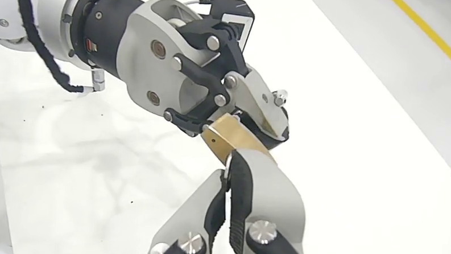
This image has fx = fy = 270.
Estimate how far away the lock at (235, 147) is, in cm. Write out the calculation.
Real span ≈ 2.5 cm
Endpoints: (220, 162), (252, 133)
Span in pixels = sqrt((252 - 220)^2 + (162 - 133)^2) = 43 px
Depth = focal length * real span / span in pixels = 270 * 2.5 / 43 = 15.7 cm
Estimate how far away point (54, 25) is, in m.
0.18
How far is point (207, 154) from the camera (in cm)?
38.0
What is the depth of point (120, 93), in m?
0.42
